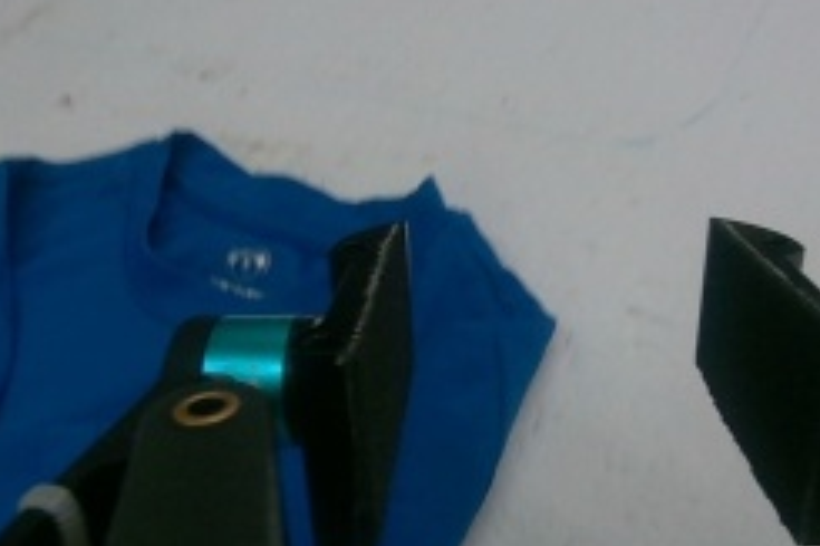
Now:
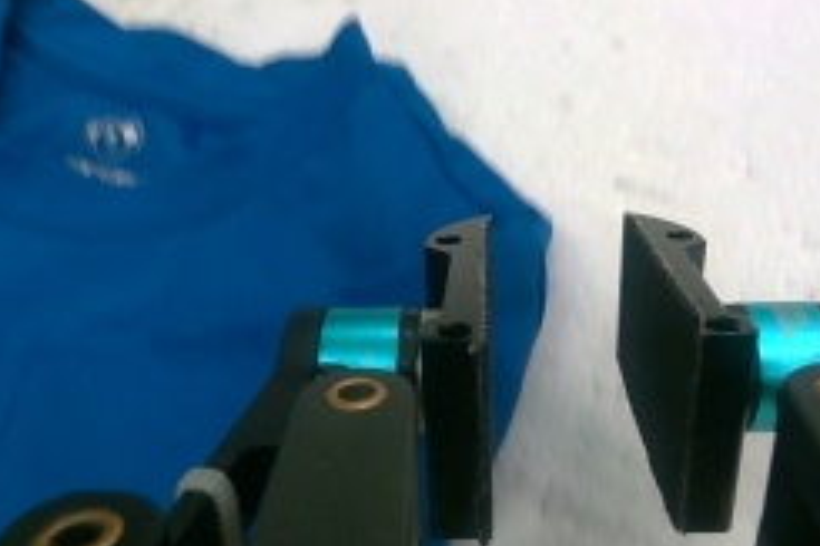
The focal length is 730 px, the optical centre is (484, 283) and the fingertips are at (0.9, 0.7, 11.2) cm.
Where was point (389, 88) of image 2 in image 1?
[457, 231]
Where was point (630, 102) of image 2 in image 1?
[641, 247]
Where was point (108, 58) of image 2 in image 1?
[239, 198]
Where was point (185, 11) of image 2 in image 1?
[300, 163]
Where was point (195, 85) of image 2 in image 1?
[306, 220]
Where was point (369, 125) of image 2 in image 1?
[440, 258]
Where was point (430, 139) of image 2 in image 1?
[485, 270]
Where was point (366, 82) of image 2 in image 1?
[440, 225]
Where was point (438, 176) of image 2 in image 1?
[488, 298]
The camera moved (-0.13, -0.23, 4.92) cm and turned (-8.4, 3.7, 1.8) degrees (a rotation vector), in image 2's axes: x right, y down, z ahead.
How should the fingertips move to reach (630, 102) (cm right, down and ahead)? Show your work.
In image 1: (641, 247)
Lens distortion: small
Without the rotation = (641, 247) rotated by (8.4, -3.7, -1.8) degrees = (592, 135)
Disparity in x = 592 − 630 = -38 px
Pixels from centre = 592 − 484 = 108 px
Depth = (focal length × move right − pixels from centre × move ahead) ÷ disparity = (730 × (-0.13) − 108 × 4.92) ÷ (-38) = (-94.9 − 531.36) ÷ (-38) = -626.26 ÷ (-38) = 16.5 cm
Right of the camera = (x − centre x) × depth ÷ focal length = (630 − 484) × 16.5 ÷ 730 = 3.3 cm
Down from the camera = (y − centre y) × depth ÷ focal length = (102 − 283) × 16.5 ÷ 730 = -4.1 cm
Offset = (right, down, depth) − fingertips = (3.3, -4.1, 16.5) − (0.9, 0.7, 11.2) = (2.4, -4.8, 5.3) cm
If I closed now, would that point be between the fingertips? no
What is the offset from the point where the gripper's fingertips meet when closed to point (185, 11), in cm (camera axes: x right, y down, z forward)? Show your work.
In image 1: (300, 163)
Lens distortion: small
Without the rotation = (300, 163) rotated by (8.4, -3.7, -1.8) degrees = (236, 53)
Disparity in x = 236 − 185 = 51 px
Pixels from centre = 236 − 484 = -248 px
Depth = (focal length × move right − pixels from centre × move ahead) ÷ disparity = (730 × (-0.13) − (-248) × 4.92) ÷ 51 = (-94.9 − (-1220.16)) ÷ 51 = 1125.26 ÷ 51 = 22.1 cm
Right of the camera = (x − centre x) × depth ÷ focal length = (185 − 484) × 22.1 ÷ 730 = -9.1 cm
Down from the camera = (y − centre y) × depth ÷ focal length = (11 − 283) × 22.1 ÷ 730 = -8.2 cm
Offset = (right, down, depth) − fingertips = (-9.1, -8.2, 22.1) − (0.9, 0.7, 11.2) = (-10.0, -8.9, 10.9) cm
If I closed now, would that point be between the fingertips? no
